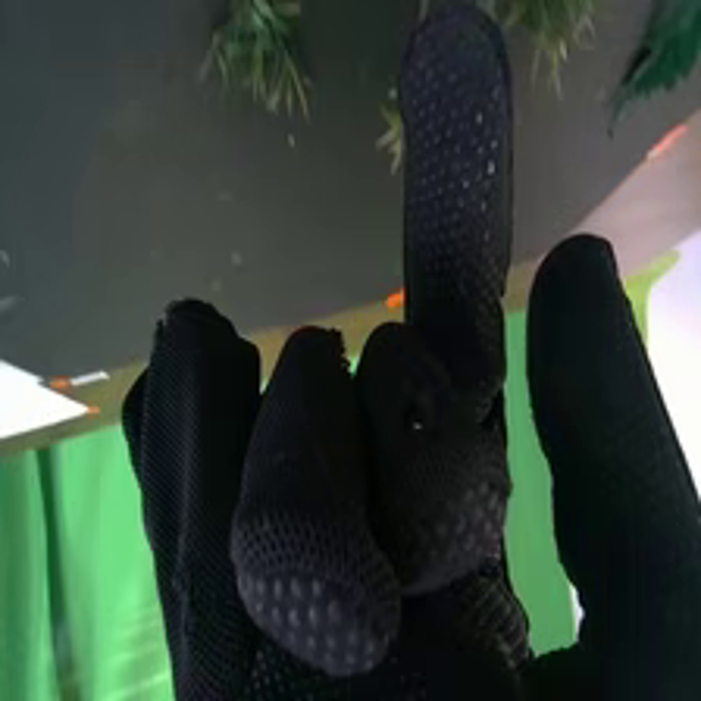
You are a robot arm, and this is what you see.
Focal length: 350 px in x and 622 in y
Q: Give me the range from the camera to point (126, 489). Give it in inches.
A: 44.1 in
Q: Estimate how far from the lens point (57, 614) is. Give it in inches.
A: 41.3 in
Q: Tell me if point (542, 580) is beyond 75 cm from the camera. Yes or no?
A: yes
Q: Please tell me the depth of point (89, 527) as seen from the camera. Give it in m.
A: 1.094 m
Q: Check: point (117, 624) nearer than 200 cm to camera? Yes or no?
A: yes
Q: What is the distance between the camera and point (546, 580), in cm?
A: 117.3 cm
